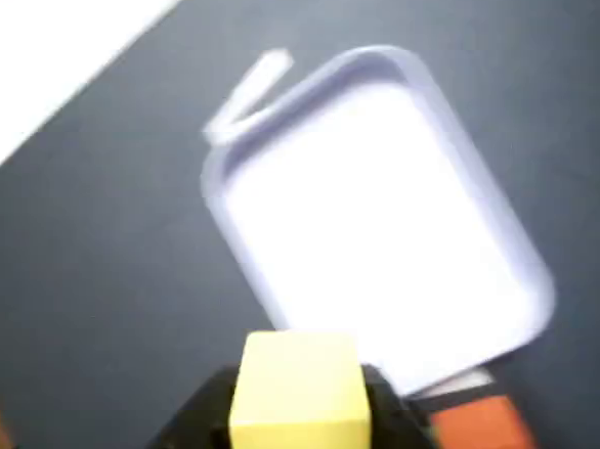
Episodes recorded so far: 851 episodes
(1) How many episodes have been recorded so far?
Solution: A total of 851 episodes have been recorded so far.
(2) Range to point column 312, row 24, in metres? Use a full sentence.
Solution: The distance between the lens and point column 312, row 24 is 0.225m.
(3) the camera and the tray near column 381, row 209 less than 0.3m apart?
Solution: yep
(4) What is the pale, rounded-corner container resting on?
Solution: A dark surface
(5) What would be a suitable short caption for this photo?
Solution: Pale tray on a dark surface
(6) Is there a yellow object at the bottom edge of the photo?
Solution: Yes, there is.
